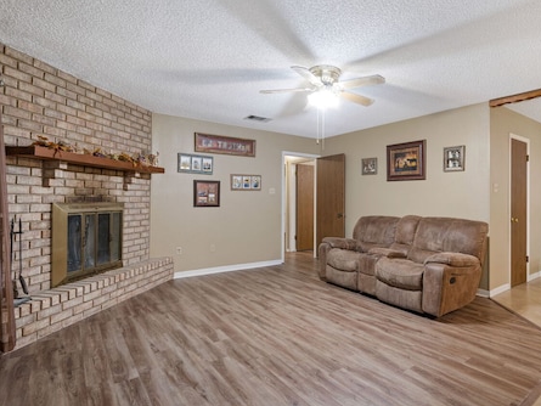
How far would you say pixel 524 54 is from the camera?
238 cm

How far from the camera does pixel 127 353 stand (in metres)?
2.55

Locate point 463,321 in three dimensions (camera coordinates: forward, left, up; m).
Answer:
(2.86, -1.97, -1.20)

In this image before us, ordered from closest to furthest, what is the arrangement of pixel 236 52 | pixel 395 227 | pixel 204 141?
pixel 236 52
pixel 395 227
pixel 204 141

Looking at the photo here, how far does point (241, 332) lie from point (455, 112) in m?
3.88

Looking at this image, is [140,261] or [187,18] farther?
[140,261]

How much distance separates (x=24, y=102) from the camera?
3.04 m

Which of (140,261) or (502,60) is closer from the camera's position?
(502,60)

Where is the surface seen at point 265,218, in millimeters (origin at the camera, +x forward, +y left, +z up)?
(5806, 41, -282)

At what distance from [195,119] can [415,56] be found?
355 centimetres

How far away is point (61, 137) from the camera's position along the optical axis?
338 cm

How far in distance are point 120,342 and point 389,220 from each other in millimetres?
3634

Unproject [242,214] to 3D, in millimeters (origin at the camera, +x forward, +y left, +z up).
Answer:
(5569, 453, -202)

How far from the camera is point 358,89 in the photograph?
3.48m

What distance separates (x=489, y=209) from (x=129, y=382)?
4.10 meters

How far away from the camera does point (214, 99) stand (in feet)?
13.2

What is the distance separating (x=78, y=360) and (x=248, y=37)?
2800mm

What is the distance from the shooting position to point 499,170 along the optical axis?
363 centimetres

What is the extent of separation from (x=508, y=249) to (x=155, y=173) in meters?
5.14

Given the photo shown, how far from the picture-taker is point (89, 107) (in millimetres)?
3744

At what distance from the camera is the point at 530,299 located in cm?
340

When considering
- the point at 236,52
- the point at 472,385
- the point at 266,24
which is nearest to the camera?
the point at 472,385

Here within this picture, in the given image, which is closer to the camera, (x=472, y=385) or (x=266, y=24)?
(x=472, y=385)
